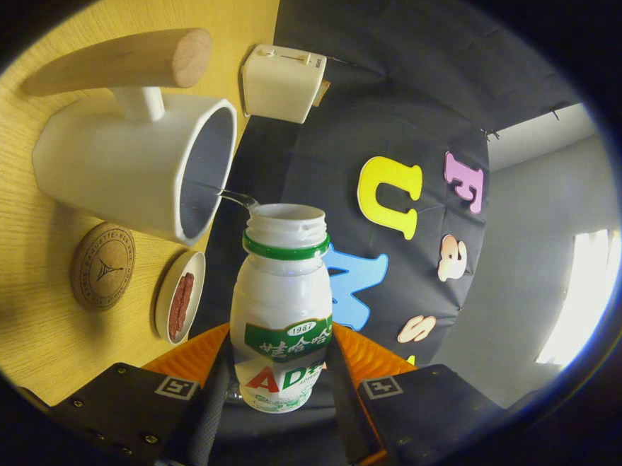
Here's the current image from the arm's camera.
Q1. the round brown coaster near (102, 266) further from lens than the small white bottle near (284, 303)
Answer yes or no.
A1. Yes

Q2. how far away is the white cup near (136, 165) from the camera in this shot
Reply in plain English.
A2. About 58 mm.

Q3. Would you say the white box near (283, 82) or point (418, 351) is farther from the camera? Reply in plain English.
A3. My answer is point (418, 351).

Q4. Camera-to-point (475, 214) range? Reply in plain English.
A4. Somewhere near 1056 mm.

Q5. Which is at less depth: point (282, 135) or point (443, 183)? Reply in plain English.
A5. That would be point (282, 135).

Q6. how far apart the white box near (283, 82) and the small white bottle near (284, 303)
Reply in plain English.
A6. I get 462 mm.

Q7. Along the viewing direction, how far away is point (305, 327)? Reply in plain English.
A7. Looks like 99 mm.

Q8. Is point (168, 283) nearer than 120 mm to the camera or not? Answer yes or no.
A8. No

